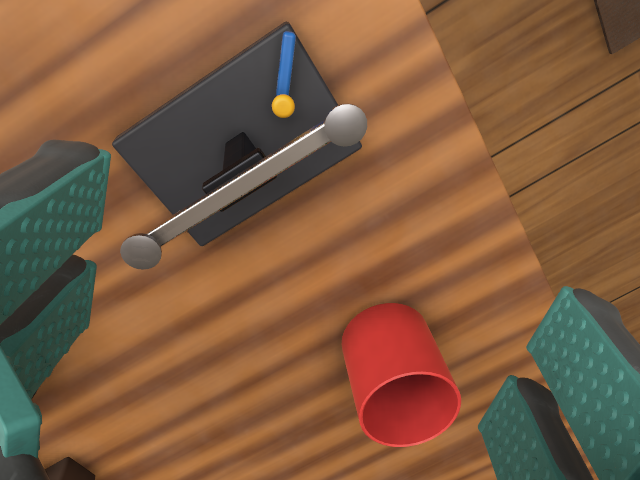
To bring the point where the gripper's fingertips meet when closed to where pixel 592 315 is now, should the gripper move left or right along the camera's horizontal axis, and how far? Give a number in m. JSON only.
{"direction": "right", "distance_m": 0.063}

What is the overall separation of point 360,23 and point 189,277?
26.0 cm

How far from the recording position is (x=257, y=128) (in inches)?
15.69

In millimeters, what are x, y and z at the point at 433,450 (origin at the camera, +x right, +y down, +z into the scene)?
(138, 255, 634)

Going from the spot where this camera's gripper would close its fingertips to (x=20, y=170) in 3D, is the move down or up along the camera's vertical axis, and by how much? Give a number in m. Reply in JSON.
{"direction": "up", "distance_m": 0.030}

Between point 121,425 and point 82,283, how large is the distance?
49.0cm

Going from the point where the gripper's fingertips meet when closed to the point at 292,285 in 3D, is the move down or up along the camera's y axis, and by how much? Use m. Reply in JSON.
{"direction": "down", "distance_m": 0.026}

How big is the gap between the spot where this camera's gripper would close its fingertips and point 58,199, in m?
0.07

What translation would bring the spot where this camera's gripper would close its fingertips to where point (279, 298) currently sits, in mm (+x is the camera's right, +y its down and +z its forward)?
(-38, 39, 364)

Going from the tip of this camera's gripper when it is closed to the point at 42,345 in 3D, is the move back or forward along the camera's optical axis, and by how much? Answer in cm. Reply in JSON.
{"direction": "back", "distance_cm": 2.4}

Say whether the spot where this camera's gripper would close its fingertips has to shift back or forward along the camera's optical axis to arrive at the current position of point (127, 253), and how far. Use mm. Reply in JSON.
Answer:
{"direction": "forward", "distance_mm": 205}

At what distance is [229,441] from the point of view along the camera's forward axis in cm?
58.4

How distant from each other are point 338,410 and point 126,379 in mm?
227

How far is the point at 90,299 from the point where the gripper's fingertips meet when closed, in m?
0.06

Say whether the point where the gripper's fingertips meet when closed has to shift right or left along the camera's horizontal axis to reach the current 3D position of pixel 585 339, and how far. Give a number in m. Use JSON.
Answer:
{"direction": "right", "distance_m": 0.059}

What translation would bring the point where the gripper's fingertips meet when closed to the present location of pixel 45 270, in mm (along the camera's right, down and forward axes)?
(-53, -11, -33)

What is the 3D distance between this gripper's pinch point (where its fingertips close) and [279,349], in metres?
0.41

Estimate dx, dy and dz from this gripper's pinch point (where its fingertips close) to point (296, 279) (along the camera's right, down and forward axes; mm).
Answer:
(-21, 20, 356)

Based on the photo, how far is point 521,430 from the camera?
0.13 m

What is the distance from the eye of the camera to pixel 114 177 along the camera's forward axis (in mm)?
422
